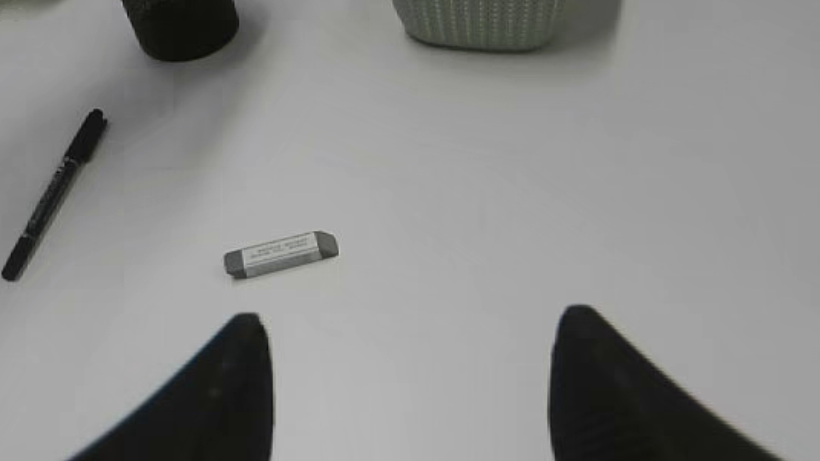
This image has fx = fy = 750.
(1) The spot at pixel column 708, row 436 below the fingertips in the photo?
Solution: Yes.
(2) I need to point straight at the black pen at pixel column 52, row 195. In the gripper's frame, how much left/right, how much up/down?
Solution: 22.3 cm to the left and 11.5 cm down.
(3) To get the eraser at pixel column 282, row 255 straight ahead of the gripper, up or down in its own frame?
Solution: Down.
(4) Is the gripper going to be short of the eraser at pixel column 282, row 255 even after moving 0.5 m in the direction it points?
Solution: No.
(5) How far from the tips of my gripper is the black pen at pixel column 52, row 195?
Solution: 42.8 cm.
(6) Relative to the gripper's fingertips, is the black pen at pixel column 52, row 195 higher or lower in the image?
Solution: Higher.
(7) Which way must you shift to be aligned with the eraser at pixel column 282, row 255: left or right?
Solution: Left.
